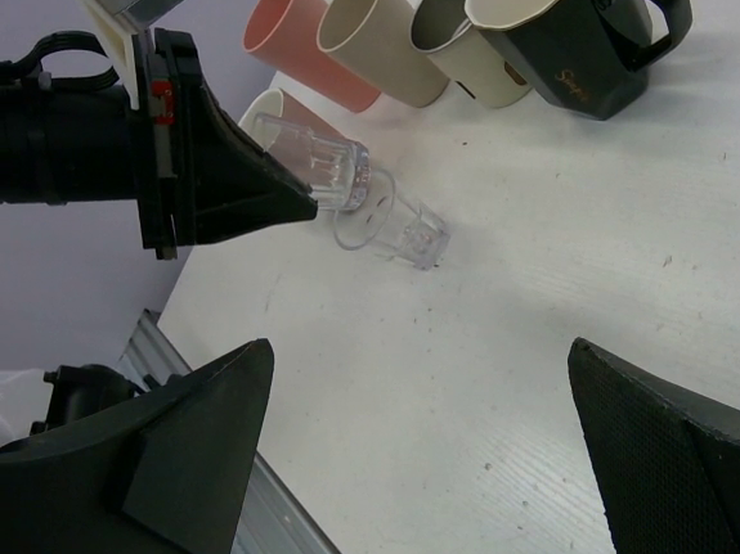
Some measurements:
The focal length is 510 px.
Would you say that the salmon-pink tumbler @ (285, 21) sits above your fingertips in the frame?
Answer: yes
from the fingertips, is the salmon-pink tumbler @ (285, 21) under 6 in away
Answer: no
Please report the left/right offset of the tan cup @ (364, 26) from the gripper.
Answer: left 1.7 in
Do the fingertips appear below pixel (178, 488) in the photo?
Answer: no
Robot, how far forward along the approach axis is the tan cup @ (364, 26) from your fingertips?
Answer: 12.2 in
